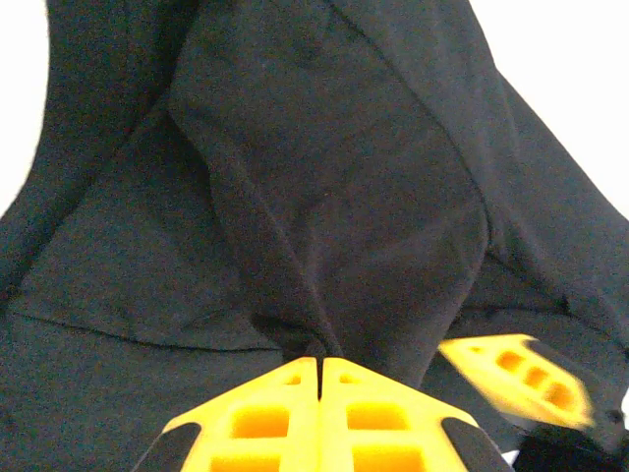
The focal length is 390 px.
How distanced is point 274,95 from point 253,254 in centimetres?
6.4

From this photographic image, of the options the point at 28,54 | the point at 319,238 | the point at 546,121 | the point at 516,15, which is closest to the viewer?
the point at 28,54

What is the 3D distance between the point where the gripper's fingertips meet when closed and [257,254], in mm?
62

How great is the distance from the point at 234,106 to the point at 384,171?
0.08 m

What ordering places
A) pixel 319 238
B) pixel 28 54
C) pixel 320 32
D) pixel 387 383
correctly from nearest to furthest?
pixel 387 383, pixel 28 54, pixel 320 32, pixel 319 238

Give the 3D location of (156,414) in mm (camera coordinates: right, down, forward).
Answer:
(-72, 81, 173)

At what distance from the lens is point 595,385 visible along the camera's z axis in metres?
0.17

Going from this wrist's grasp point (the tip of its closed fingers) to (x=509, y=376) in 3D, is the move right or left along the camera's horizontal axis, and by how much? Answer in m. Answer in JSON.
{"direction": "right", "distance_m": 0.086}

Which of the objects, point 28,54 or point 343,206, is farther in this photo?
point 343,206

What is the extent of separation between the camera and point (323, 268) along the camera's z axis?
0.18 metres

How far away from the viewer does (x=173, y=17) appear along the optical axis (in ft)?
0.47

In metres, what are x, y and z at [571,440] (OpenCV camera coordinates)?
(0.114, 0.091, 0.170)

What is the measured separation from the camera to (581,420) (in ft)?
0.53

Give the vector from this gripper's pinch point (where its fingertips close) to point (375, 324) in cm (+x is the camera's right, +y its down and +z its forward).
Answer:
(3.0, 1.1, 10.6)

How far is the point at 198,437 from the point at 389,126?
16.0 cm

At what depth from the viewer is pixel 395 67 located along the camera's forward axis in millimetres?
175

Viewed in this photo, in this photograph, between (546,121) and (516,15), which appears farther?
(546,121)

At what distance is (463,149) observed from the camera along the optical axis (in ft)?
0.69

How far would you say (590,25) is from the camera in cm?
29.1

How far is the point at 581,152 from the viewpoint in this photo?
323 mm

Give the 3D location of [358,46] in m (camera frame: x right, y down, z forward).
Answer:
(0.018, -0.081, 0.165)

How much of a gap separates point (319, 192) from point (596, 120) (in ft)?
0.95

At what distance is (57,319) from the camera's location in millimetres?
144

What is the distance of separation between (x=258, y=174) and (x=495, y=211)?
15.5cm

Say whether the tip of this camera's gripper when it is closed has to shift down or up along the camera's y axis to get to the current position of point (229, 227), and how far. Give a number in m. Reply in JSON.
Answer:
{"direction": "up", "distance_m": 0.038}

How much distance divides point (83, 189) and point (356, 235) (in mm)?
118

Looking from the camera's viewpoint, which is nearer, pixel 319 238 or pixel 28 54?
pixel 28 54
